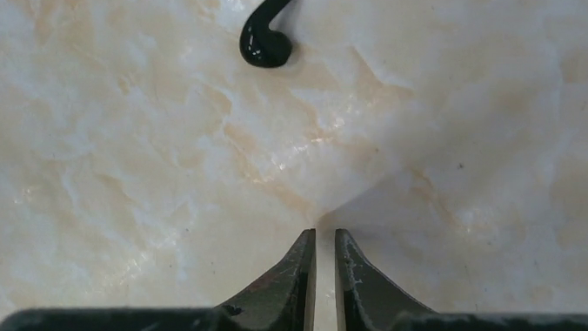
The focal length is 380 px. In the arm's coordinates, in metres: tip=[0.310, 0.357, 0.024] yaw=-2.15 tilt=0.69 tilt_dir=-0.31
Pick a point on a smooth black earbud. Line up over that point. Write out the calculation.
Smooth black earbud: at (265, 44)
Spot straight below the gripper: (329, 231)
Gap right in the image ≈ -0.022 m
Gap up in the image ≈ 0.072 m
Image right, in the arm's axes = (cos(yaw), sin(yaw)) = (cos(-2.15), sin(-2.15)) = (-0.547, -0.837)
Image up, in the arm's axes = (-sin(yaw), cos(yaw)) = (0.837, -0.547)
Move = gap right × image right + gap up × image up = -0.022 × (-0.547, -0.837) + 0.072 × (0.837, -0.547) = (0.072, -0.021) m
Target = tip + move = (0.310, 0.357) + (0.072, -0.021) = (0.382, 0.336) m
Distance to move = √(0.072² + (-0.021)²) = 0.075 m
Lined up before the move (within 0.02 m)? 0.075 ≥ 0.02, so no
